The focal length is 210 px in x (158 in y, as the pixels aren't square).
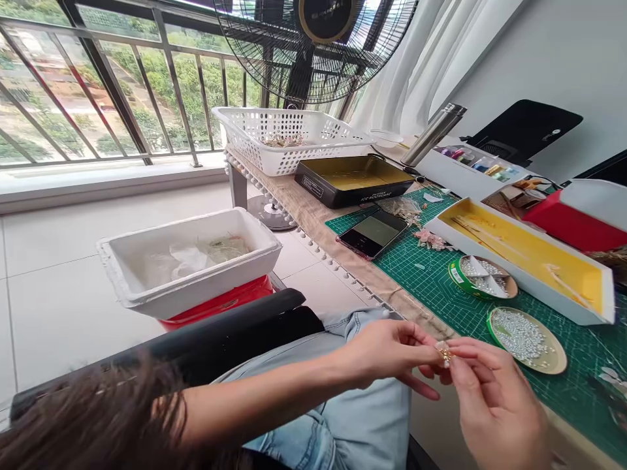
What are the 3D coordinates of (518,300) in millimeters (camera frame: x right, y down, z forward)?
(353, 151, 367)

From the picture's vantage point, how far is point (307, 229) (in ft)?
1.377

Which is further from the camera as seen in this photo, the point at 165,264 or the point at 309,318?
the point at 309,318

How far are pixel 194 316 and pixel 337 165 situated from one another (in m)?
0.642

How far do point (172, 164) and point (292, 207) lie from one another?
138.8 cm

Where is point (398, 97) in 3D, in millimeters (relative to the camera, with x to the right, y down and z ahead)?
(641, -1377, 1579)

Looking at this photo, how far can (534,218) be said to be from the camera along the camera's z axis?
58.9 cm

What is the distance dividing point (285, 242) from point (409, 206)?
2.228ft

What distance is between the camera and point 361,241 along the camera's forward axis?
1.196ft

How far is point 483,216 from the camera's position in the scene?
0.546m

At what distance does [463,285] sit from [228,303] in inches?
20.38

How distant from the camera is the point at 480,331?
11.88 inches

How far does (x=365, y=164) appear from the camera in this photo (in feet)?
1.885

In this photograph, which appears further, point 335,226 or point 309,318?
point 309,318

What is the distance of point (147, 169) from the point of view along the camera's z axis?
128.5 centimetres

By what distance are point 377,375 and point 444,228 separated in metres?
0.365

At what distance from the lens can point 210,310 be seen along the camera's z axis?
50.2 cm

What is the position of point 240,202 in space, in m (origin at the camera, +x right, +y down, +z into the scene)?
(-0.248, -0.143, 0.687)

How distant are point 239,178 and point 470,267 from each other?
2.176ft

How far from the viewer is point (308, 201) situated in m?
0.432

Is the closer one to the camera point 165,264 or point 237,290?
point 165,264
